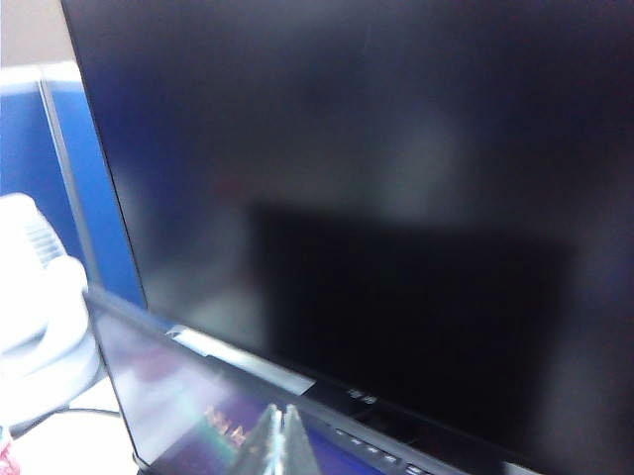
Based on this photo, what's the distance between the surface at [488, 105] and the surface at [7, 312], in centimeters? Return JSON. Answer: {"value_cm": 62.1}
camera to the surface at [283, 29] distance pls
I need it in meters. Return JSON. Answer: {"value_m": 0.301}
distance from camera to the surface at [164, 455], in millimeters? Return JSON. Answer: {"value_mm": 421}
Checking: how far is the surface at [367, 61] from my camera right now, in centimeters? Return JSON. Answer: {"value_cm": 27.9}
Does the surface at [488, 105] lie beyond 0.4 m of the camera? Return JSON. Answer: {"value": false}
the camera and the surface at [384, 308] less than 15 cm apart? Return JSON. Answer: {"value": false}
